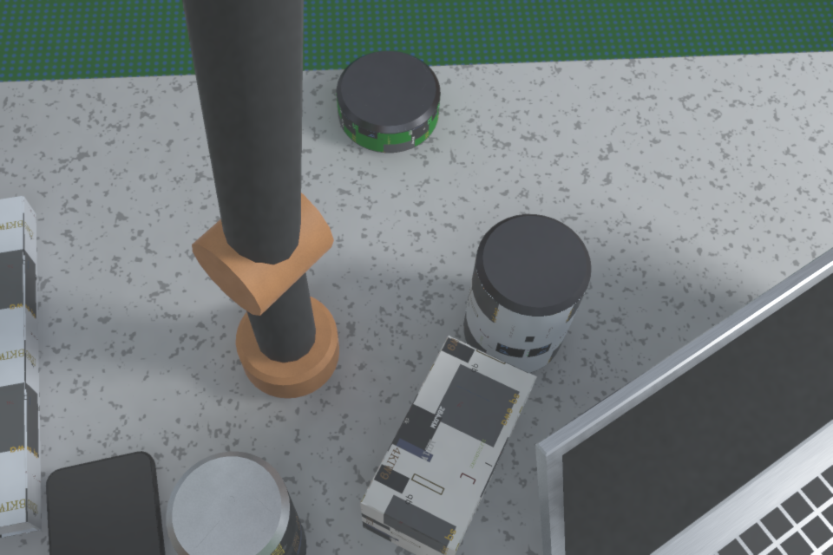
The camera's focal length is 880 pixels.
| larger camera distance the box at (446, 451) or point (433, 325) | point (433, 325) |
| larger camera distance point (372, 228) or point (541, 234) | point (372, 228) |
| larger camera distance point (767, 284) or the can at (526, 290) | point (767, 284) |
| point (31, 334) distance from lens | 629 mm |
